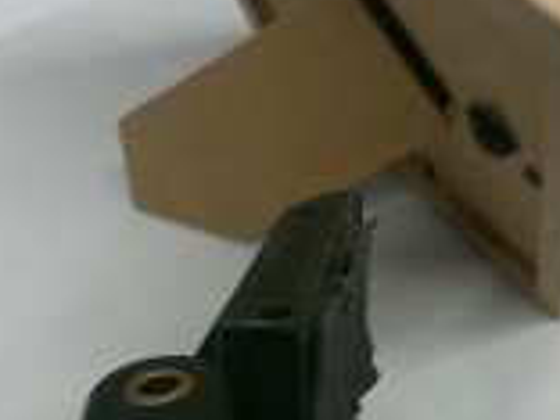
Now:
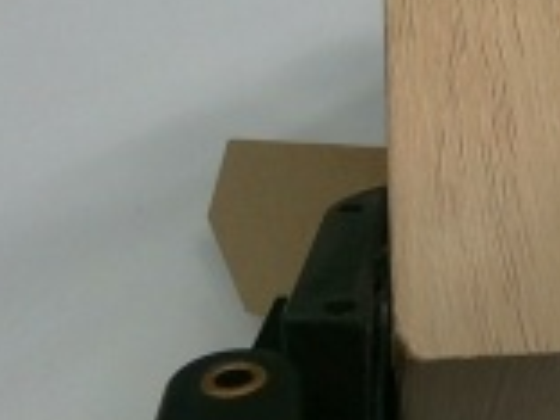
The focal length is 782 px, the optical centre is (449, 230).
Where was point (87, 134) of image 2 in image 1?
out of view
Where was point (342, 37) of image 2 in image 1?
out of view
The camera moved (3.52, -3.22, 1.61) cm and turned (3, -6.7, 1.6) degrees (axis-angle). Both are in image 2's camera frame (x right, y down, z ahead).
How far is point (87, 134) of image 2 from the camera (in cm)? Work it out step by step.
Match in image 1: out of view, so can't triangulate
Depth by eye ≈ 24.5 cm
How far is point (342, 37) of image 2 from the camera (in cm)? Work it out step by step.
Match in image 1: out of view, so can't triangulate
Depth by eye ≈ 28.7 cm
